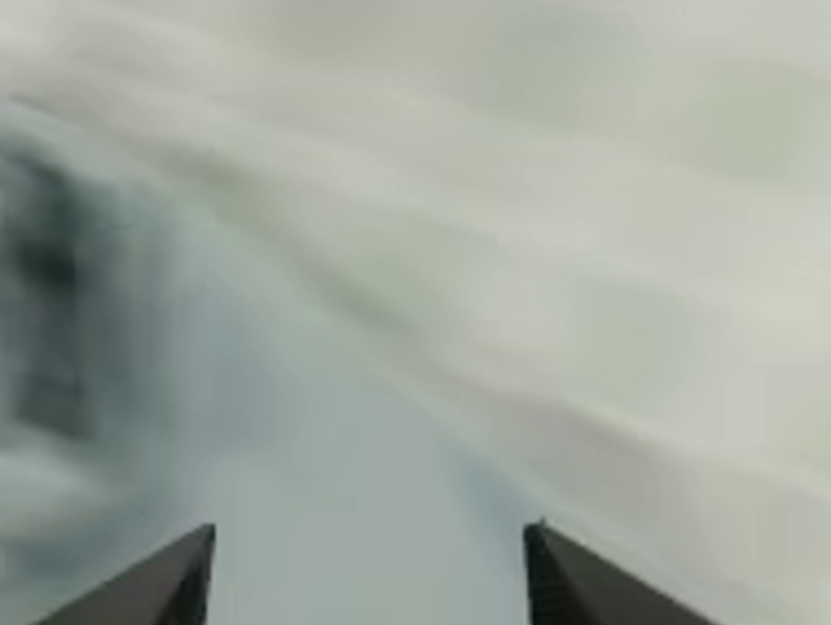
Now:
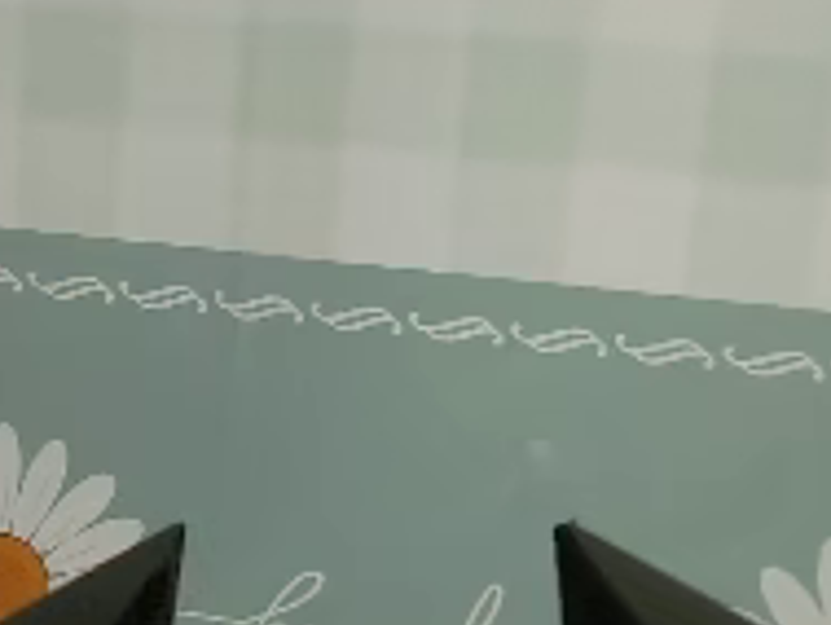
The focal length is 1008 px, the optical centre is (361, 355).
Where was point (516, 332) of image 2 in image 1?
out of view
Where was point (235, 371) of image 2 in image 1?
out of view
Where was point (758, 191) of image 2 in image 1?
out of view
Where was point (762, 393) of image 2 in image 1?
out of view
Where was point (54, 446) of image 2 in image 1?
out of view
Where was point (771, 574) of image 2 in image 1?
out of view
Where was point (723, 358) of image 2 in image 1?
out of view
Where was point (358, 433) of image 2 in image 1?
out of view
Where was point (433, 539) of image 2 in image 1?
out of view
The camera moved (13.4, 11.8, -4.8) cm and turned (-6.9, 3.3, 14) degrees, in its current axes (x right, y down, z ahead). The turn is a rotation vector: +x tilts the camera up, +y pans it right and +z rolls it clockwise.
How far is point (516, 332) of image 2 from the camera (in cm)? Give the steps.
Same point in image 1: out of view, so can't triangulate
Depth by eye ≈ 34.7 cm
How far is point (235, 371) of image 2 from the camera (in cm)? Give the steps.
Same point in image 1: out of view, so can't triangulate
Depth by eye ≈ 36.4 cm
